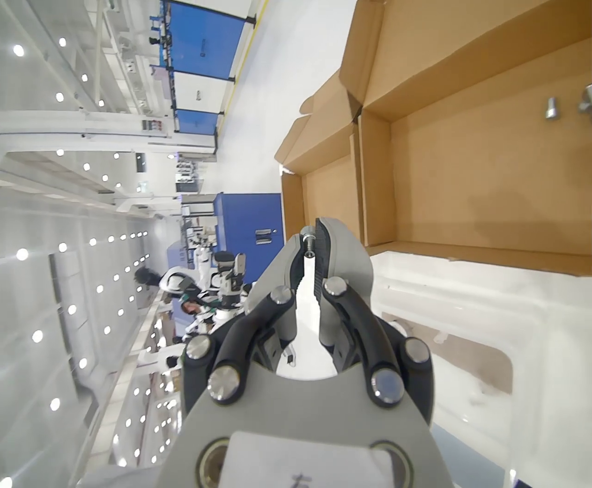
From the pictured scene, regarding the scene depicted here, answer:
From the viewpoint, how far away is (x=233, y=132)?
4.245m

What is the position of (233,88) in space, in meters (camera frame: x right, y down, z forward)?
(-1.426, -2.750, 4.157)

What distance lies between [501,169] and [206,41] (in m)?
4.404

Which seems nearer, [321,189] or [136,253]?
[321,189]

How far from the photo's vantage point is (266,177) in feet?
9.329

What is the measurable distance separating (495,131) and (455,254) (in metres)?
0.150

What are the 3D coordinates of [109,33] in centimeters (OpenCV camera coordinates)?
(-310.1, -306.1, 300.1)

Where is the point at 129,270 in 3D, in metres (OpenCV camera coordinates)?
(-4.750, 1.046, 5.575)

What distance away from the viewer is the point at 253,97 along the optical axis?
3178mm

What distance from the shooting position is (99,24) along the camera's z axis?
2.766 m

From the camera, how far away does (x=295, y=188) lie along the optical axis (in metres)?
0.658

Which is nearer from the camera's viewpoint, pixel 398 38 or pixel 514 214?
pixel 514 214

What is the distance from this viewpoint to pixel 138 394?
13.525ft

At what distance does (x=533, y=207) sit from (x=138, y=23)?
16.386 ft

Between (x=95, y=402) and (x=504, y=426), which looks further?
(x=95, y=402)

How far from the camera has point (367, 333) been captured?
72 millimetres

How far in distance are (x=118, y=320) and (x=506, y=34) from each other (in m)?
6.889

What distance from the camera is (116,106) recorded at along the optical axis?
4.500 meters

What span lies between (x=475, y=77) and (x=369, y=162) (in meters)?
0.157

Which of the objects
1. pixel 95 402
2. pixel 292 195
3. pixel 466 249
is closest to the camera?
pixel 466 249

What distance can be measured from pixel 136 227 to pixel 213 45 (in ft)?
16.560

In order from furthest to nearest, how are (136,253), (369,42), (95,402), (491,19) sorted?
1. (136,253)
2. (95,402)
3. (369,42)
4. (491,19)

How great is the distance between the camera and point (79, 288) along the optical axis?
377.5 centimetres
